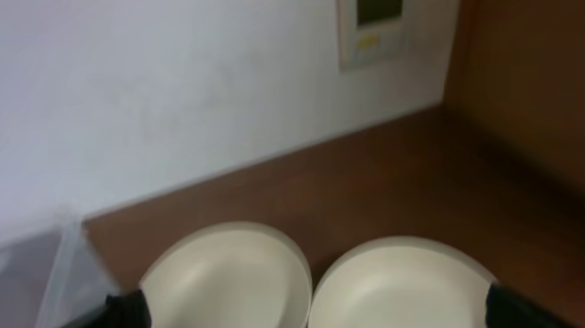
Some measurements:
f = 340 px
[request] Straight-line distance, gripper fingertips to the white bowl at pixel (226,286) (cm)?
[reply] 36.5
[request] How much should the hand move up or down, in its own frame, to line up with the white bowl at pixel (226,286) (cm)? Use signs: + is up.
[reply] -22.8
